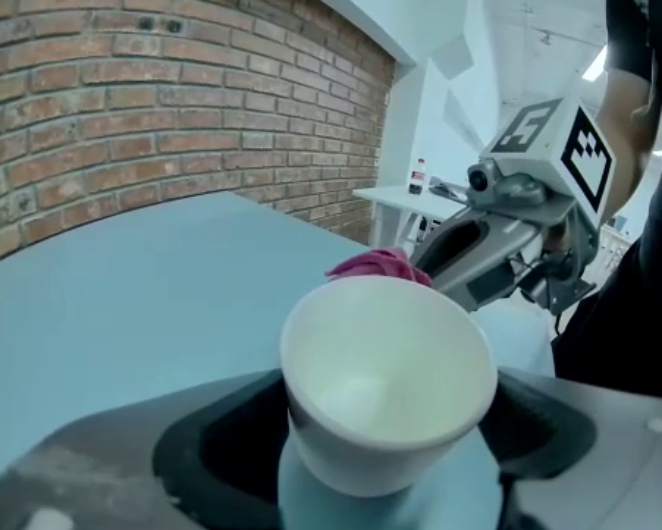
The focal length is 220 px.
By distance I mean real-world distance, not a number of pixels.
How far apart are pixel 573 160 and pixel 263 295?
281 mm

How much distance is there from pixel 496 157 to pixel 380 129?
1157mm

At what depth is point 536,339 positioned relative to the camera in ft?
0.57

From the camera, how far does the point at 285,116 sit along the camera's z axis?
25.98 inches

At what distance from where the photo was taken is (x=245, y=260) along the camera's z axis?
0.990ft

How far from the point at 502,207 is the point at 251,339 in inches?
8.90

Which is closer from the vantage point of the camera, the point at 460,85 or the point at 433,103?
the point at 433,103

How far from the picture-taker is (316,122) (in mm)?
759

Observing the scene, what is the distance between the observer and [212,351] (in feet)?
0.57

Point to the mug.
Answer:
(386, 383)

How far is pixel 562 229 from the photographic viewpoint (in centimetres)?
8.7

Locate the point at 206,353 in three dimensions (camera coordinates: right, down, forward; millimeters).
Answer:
(-105, 72, 173)

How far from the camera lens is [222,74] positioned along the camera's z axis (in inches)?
18.17

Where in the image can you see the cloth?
(379,269)

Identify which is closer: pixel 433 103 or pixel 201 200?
pixel 201 200

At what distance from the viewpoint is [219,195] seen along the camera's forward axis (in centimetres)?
57.2

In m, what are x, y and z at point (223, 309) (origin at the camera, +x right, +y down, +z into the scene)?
(-0.109, 0.044, 0.219)

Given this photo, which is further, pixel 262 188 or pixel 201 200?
pixel 262 188

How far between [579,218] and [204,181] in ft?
2.38
